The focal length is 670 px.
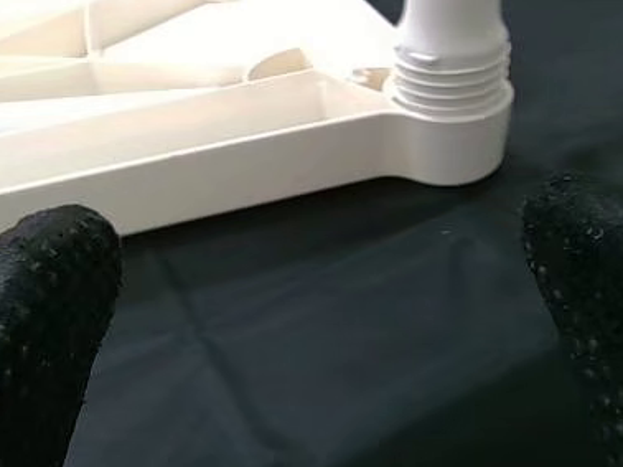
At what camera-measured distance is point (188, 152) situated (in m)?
0.260

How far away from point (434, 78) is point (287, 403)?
13.9 cm

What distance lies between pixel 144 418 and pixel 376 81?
17.2cm

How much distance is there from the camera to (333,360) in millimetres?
240

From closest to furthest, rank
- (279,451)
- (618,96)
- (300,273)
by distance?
(279,451) → (300,273) → (618,96)

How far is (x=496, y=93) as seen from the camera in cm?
27.5

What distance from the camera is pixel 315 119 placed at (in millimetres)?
304

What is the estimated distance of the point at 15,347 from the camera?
66mm

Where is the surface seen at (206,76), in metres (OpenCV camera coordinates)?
(-0.054, -0.080, 0.335)

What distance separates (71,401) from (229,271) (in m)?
0.193

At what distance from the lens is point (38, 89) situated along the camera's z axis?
32.4 centimetres

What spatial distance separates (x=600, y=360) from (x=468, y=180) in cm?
21.9

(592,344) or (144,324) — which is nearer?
(592,344)

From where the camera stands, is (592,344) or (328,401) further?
(328,401)

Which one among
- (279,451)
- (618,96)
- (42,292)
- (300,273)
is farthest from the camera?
(618,96)

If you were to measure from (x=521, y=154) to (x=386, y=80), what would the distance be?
3.00 inches

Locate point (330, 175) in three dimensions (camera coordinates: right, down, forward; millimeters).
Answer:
(8, -26, 294)

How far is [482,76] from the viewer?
26.8 centimetres

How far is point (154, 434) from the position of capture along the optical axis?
22.4cm

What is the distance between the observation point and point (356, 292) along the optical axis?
0.262 meters

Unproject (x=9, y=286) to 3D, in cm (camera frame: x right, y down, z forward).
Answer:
(-3.2, 0.6, 7.0)

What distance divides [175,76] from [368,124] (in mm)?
112
